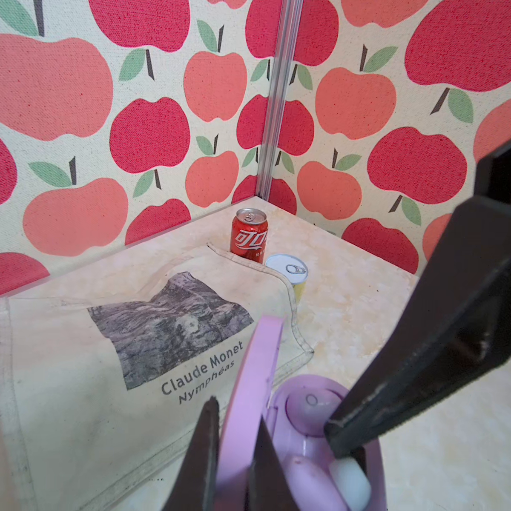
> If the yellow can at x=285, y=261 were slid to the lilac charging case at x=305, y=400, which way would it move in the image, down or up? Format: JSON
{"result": "down"}
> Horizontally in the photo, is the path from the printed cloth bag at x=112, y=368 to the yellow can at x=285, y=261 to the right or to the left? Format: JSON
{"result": "right"}
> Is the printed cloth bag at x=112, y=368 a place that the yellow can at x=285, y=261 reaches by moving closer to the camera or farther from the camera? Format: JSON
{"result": "closer"}
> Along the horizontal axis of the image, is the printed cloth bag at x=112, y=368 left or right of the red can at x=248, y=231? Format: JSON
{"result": "left"}
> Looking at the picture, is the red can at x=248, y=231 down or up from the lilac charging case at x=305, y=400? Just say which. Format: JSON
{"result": "up"}
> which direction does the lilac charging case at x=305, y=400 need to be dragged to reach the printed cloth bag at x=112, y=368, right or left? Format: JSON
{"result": "left"}
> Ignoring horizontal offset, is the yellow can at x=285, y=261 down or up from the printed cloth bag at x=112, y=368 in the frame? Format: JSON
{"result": "up"}
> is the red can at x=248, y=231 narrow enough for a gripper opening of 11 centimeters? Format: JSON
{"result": true}
